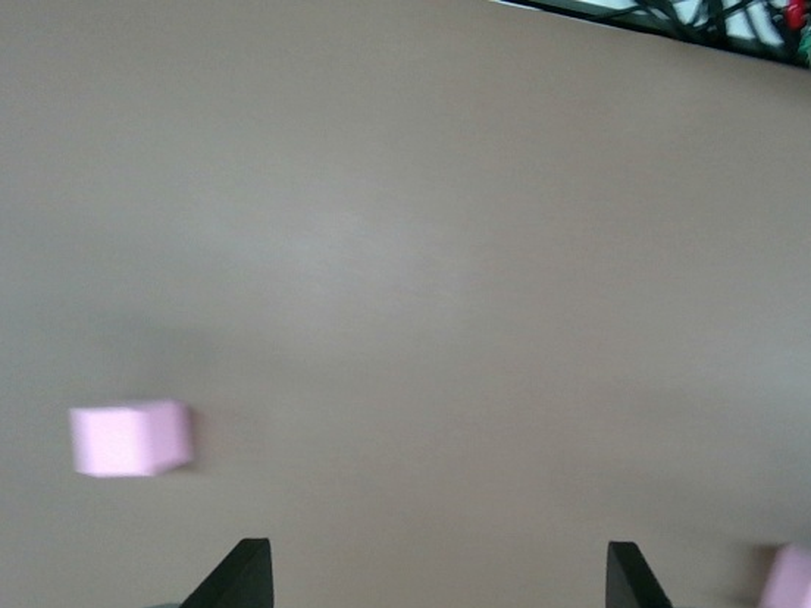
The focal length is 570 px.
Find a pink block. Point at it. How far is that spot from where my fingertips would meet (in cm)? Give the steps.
Where the fingertips would meet: pixel (439, 573), depth ≈ 16.4 cm
Pink block: pixel (138, 439), depth ≈ 51.0 cm
Ahead = object depth - fingertip depth = 51.0 - 16.4 = 34.6 cm
Right of the fingertips ≈ -29.3 cm
Down from the fingertips ≈ 1.1 cm
Total distance = √(ahead² + right² + down²) = √(34.6² + (-29.3)² + 1.1²) = 45.4 cm
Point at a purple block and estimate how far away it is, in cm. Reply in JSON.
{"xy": [798, 566], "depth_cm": 48.8}
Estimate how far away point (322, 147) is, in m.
0.536
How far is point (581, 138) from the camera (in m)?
0.507
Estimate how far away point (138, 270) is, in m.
0.566
